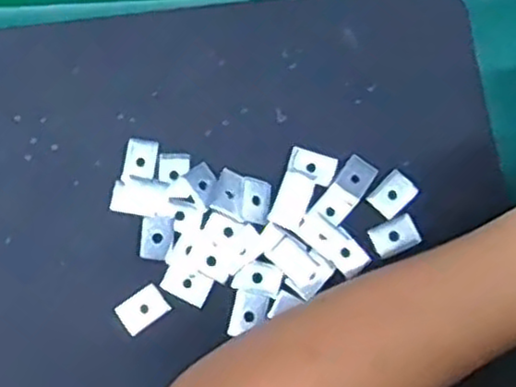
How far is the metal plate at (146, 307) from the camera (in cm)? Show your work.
Edge pixels: (121, 325), (163, 295)
True size ≈ 3.1 cm
Size in pixels = √((163 - 121)² + (325 - 295)²) = 52 px
Focal length ≈ 710 px
Depth = focal length · true size / size in pixels = 710 · 3.1 / 52 = 42.3 cm
